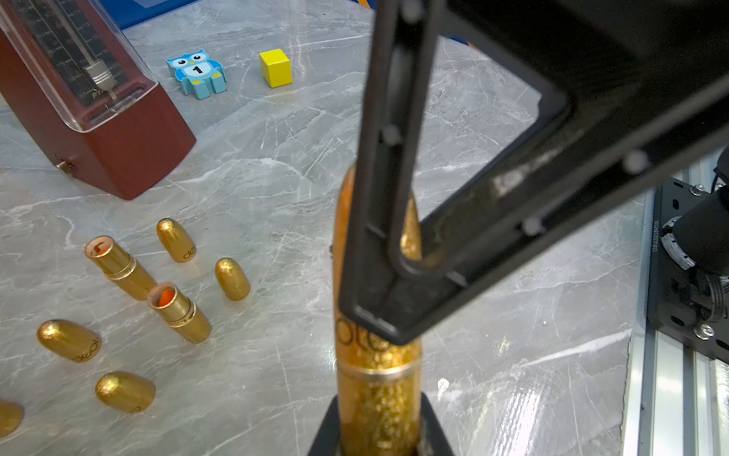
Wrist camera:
* **3D dist pixel (162, 157) to the glittery gold lipstick at (379, 437):** 0.336 m
* **pixel (54, 297) depth from viewpoint:** 0.254 m
* **est. distance pixel (388, 408) to pixel (54, 297):** 0.305 m
* **pixel (388, 408)-pixel (57, 129) closer to camera:** pixel (388, 408)
* **the glittery gold lipstick at (379, 437) depth from viewpoint:** 0.066 m
* **pixel (681, 311) range from camera:** 0.259 m
